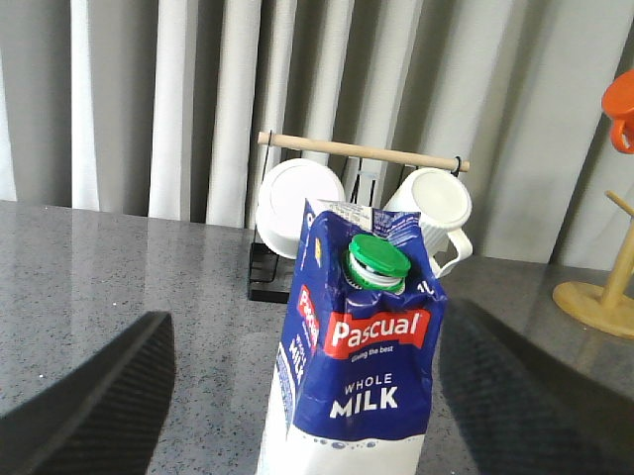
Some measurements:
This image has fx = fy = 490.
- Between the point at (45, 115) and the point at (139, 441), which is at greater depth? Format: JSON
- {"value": "point at (45, 115)"}
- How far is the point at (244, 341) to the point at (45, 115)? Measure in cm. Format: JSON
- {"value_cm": 45.1}
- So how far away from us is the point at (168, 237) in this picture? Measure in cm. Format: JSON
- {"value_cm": 65.1}
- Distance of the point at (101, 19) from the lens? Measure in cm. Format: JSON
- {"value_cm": 61.4}
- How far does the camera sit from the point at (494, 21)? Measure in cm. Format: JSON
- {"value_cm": 63.1}
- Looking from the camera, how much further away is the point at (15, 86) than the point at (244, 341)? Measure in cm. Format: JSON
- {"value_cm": 17.3}
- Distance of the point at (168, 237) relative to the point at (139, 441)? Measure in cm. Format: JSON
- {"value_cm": 58.2}
